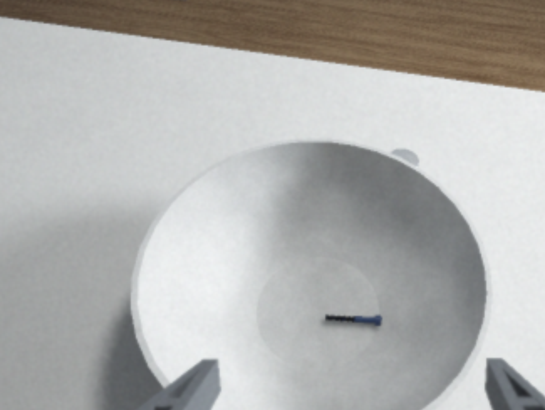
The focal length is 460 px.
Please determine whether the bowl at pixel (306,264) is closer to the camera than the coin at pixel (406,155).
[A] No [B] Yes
B

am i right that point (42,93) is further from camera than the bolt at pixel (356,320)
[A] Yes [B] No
A

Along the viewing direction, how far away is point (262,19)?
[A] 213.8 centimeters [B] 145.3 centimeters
A

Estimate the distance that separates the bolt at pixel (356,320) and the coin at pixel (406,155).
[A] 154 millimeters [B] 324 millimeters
A

